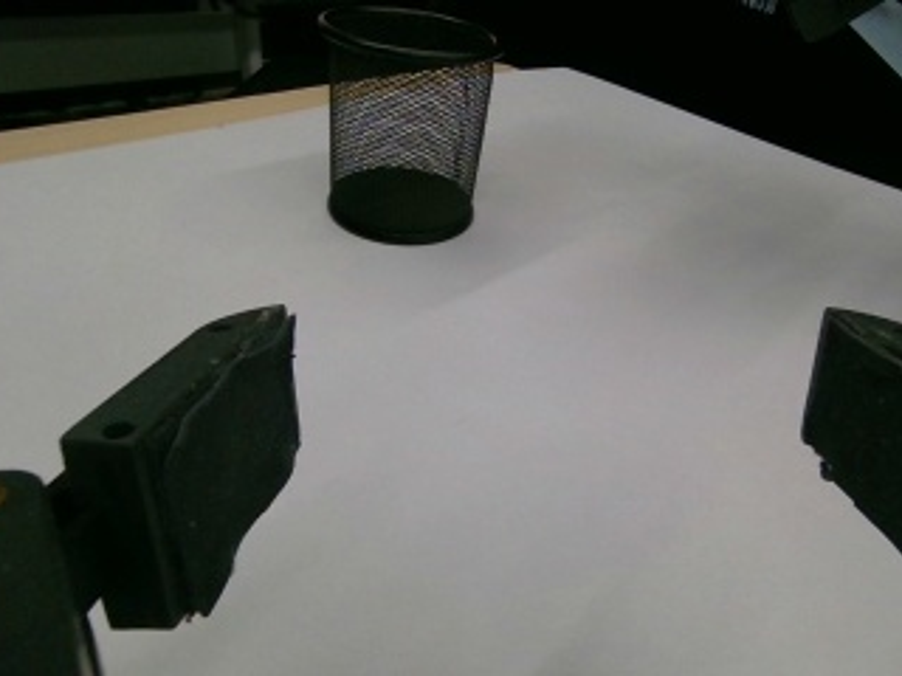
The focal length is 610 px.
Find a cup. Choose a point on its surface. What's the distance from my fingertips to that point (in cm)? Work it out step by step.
Where the fingertips would meet: pixel (566, 348), depth ≈ 11.2 cm
Cup: pixel (410, 128), depth ≈ 28.9 cm
Ahead = object depth - fingertip depth = 28.9 - 11.2 = 17.7 cm
Right of the fingertips ≈ -5.8 cm
Down from the fingertips ≈ -10.2 cm
Total distance = √(ahead² + right² + down²) = √(17.7² + (-5.8)² + (-10.2)²) = 21.2 cm
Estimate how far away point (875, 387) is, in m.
0.085
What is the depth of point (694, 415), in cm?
25.6
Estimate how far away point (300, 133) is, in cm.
42.1
